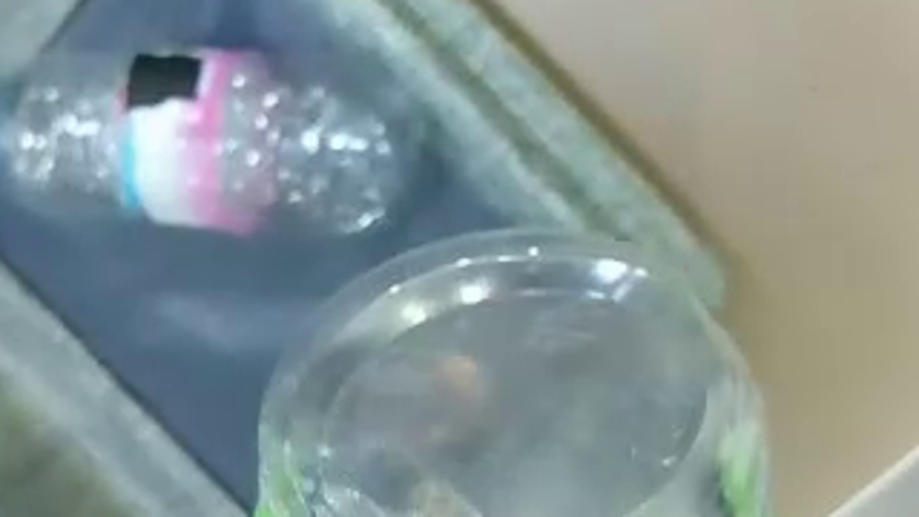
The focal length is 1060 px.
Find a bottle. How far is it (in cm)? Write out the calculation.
Location: (196, 139)
Edge pixels: (153, 219), (176, 54)
Span in pixels = √((176 - 153)² + (219 - 54)²) = 167 px
True span ≈ 5.1 cm
Distance = focal length × true span / span in pixels = 1060 × 5.1 / 167 = 32.4 cm
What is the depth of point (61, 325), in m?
0.39
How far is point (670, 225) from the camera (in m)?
0.32
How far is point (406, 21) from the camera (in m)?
0.28
